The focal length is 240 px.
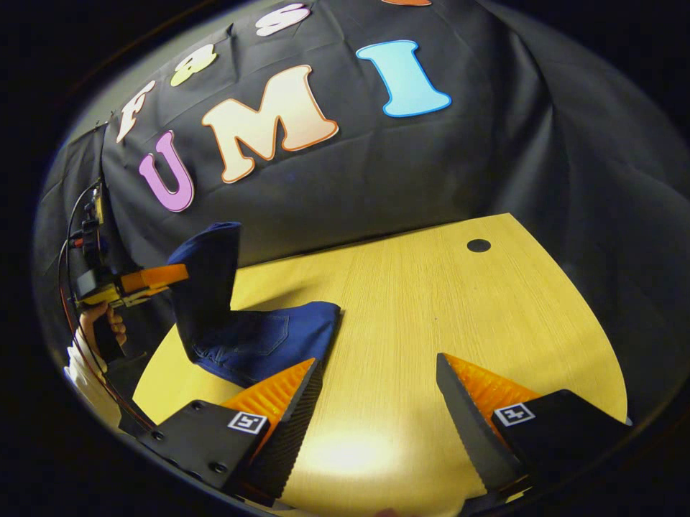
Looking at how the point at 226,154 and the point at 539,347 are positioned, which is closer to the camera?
the point at 539,347

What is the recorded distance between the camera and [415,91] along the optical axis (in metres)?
0.446

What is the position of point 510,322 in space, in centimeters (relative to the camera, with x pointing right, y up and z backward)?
(29.0, -13.1, -31.8)

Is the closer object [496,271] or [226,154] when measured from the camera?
[496,271]

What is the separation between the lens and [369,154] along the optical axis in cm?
58.0

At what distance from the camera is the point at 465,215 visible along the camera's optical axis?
0.660 m

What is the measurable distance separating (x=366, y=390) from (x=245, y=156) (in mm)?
751

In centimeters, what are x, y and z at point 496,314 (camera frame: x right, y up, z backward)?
(27.4, -11.7, -34.7)

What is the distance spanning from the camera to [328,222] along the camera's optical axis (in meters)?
0.716

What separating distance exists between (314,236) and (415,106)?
549mm

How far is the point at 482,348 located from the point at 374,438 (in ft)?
0.780

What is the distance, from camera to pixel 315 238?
758 mm

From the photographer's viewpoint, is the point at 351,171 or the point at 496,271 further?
the point at 351,171

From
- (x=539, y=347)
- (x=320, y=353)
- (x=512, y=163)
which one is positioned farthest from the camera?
(x=512, y=163)

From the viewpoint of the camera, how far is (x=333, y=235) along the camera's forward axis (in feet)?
2.439

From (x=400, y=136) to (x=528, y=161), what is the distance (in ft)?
1.463

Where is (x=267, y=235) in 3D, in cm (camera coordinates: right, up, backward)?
(-26.8, 8.8, -76.4)

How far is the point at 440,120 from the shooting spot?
48.7 centimetres

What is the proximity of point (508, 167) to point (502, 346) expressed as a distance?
24.75 inches

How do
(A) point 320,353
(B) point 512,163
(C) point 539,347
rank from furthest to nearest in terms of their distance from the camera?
(B) point 512,163
(A) point 320,353
(C) point 539,347

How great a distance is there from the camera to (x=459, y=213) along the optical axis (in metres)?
0.658

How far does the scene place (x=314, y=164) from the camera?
2.004 feet

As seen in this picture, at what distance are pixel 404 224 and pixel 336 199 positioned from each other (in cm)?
22.6
